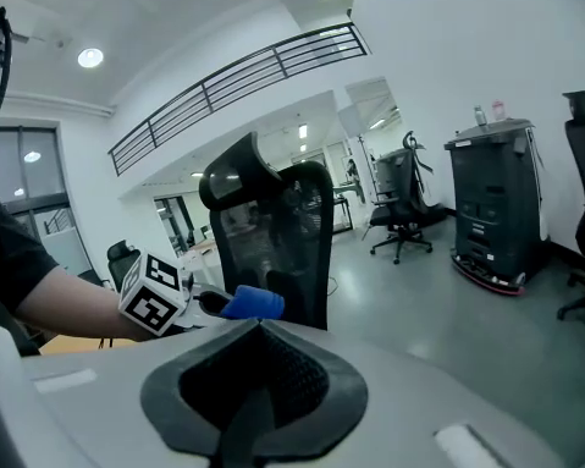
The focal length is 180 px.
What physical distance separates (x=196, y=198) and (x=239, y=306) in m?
6.498

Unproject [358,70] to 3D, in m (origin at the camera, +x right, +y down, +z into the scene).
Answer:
(1.191, -2.646, 2.408)

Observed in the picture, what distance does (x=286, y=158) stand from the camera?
614.0 centimetres

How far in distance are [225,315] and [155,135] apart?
447.6cm

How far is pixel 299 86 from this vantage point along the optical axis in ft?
8.487

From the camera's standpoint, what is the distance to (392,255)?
1955 mm

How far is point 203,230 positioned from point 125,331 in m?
6.118

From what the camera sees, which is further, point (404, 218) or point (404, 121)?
point (404, 121)

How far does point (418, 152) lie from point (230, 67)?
344.4 centimetres

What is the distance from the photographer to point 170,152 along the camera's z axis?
304.6cm

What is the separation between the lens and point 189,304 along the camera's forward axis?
23.5 centimetres

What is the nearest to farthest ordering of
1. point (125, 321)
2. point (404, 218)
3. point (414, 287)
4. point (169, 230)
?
point (125, 321)
point (414, 287)
point (404, 218)
point (169, 230)

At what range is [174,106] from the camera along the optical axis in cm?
279.8

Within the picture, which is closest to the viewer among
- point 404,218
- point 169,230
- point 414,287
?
point 414,287

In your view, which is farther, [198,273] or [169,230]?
[169,230]

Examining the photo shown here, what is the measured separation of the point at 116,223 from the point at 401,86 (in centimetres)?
617.2

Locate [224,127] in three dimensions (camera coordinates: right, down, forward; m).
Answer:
(-1.172, -1.916, 2.865)

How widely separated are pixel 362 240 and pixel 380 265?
0.797m

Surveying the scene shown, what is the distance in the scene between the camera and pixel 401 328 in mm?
1097

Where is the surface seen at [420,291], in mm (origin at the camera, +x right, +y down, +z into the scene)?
(1022, 449, 1328)

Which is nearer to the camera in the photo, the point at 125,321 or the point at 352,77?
the point at 125,321

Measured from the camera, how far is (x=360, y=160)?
2.756m

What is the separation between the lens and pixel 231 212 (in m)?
0.565
